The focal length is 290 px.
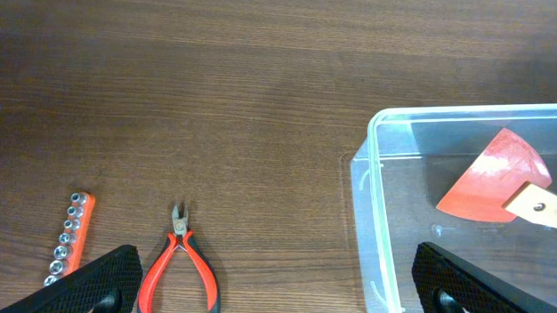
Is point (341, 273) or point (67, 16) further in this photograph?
point (67, 16)

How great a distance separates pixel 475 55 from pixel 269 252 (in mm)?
357

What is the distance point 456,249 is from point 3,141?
1.636 ft

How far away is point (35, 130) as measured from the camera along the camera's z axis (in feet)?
1.056

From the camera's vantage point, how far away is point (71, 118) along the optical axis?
0.328m

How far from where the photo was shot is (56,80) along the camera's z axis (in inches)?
13.49

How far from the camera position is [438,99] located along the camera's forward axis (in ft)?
1.140

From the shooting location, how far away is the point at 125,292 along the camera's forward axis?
87mm

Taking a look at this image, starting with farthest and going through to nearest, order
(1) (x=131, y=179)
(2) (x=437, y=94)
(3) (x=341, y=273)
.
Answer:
(2) (x=437, y=94)
(1) (x=131, y=179)
(3) (x=341, y=273)

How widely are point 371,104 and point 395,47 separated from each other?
9.2 centimetres

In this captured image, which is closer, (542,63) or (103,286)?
(103,286)

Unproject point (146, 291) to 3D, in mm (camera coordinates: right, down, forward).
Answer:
(-122, 125, 265)

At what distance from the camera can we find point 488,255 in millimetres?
291

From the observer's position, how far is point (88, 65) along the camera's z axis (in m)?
0.350

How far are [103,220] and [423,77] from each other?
15.72 inches

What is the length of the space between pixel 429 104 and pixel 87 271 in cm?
36.8

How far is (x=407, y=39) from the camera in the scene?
37.4cm

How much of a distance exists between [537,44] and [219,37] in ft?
1.374

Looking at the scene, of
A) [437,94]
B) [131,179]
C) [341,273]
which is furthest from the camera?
[437,94]

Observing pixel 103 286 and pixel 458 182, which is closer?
pixel 103 286

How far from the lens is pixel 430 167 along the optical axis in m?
0.318

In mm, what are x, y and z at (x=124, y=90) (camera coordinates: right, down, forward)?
(-182, -78, 340)

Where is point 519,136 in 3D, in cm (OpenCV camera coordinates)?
(22.5, -1.9, 26.6)
